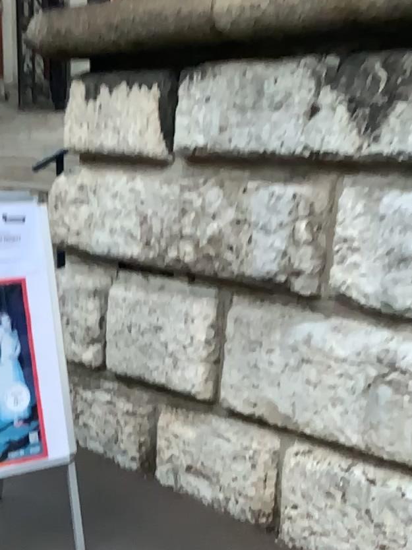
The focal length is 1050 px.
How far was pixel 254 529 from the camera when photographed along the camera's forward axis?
12.1 ft

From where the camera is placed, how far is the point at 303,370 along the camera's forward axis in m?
3.50

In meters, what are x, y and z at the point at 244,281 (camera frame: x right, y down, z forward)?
(0.13, 0.02, 3.73)

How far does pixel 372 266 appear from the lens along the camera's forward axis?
3.30m

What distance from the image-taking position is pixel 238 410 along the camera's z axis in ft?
12.3

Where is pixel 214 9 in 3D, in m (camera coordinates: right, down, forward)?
(0.02, -0.89, 3.65)

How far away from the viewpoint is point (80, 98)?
4.53 m

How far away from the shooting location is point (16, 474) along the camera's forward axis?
3.50 meters

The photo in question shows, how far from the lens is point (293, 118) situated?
11.6 ft

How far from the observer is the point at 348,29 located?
3.33 m

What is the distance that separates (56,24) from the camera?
4201 millimetres

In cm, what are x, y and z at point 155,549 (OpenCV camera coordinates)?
(-17, 91, 346)
